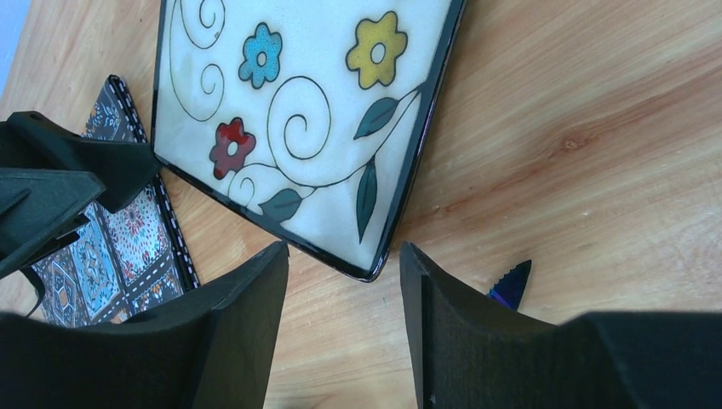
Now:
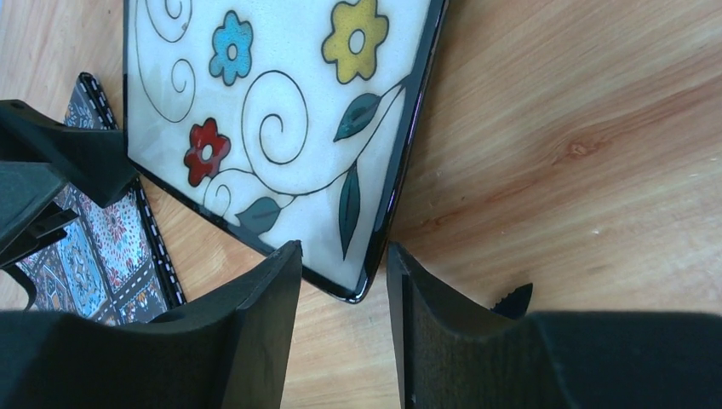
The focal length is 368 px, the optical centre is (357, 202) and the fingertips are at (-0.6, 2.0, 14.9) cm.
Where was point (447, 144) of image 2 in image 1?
[457, 141]
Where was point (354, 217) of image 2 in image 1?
[371, 205]
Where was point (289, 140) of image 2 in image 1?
[311, 137]
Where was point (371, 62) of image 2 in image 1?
[391, 71]
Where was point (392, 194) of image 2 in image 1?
[406, 185]
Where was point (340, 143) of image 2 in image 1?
[360, 141]
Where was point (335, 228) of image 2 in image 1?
[353, 216]
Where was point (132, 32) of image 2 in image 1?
[166, 39]
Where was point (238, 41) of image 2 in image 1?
[268, 49]
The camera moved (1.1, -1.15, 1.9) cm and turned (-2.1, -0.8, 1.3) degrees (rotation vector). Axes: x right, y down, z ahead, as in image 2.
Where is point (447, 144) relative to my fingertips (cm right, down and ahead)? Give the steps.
In image 1: (457, 141)
Lens distortion: small
Corrected for the turn = (457, 141) rotated by (2.1, 0.8, -1.3) degrees = (462, 124)
Parallax in y = 124 - 144 = -20 px
Pixels from centre = 124 - 202 = -78 px
Depth = (focal length * move down - pixels from centre * move ahead) / parallax = (368 * (-1.15) - (-78) * 1.9) / (-20) = (-423.2 - (-148.2)) / (-20) = -275 / (-20) = 13.8 cm
Right of the camera = (x - centre x) * depth / focal length = (447 - 357) * 13.8 / 368 = 3.4 cm
Down from the camera = (y - centre y) * depth / focal length = (144 - 202) * 13.8 / 368 = -2.2 cm
Offset = (right, down, depth) - fingertips = (3.4, -2.2, 13.8) - (-0.6, 2.0, 14.9) = (4.0, -4.2, -1.1) cm
Between the fingers? no
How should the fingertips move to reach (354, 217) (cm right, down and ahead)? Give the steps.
In image 1: (371, 205)
Lens distortion: small
Corrected for the turn = (371, 205) rotated by (2.1, 0.8, -1.3) degrees = (376, 191)
Parallax in y = 191 - 217 = -26 px
Pixels from centre = 191 - 202 = -11 px
Depth = (focal length * move down - pixels from centre * move ahead) / parallax = (368 * (-1.15) - (-11) * 1.9) / (-26) = (-423.2 - (-20.9)) / (-26) = -402.3 / (-26) = 15.5 cm
Right of the camera = (x - centre x) * depth / focal length = (354 - 357) * 15.5 / 368 = -0.1 cm
Down from the camera = (y - centre y) * depth / focal length = (217 - 202) * 15.5 / 368 = 0.6 cm
Offset = (right, down, depth) - fingertips = (-0.1, 0.6, 15.5) - (-0.6, 2.0, 14.9) = (0.5, -1.4, 0.6) cm
Between the fingers? maybe
